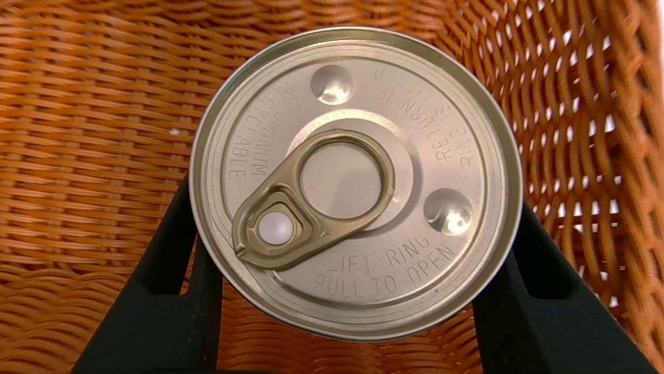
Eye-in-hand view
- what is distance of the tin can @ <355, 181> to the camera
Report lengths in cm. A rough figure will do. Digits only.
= 10
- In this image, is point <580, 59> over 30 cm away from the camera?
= No.
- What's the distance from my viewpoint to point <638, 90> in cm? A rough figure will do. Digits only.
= 14
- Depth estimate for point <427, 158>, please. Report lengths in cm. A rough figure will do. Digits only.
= 10
